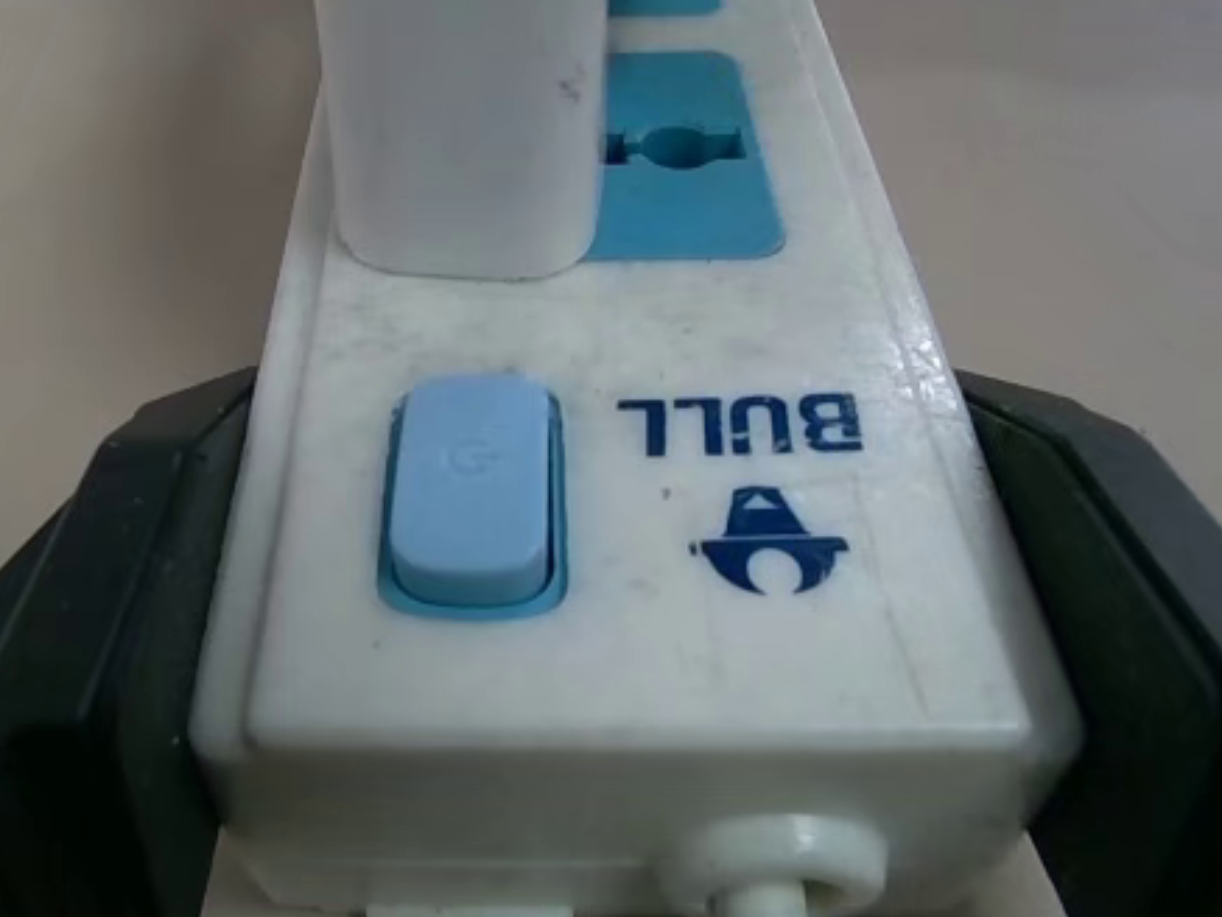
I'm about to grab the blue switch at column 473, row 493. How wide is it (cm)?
1.2 cm
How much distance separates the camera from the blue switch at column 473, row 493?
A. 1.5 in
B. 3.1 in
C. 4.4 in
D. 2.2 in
B.
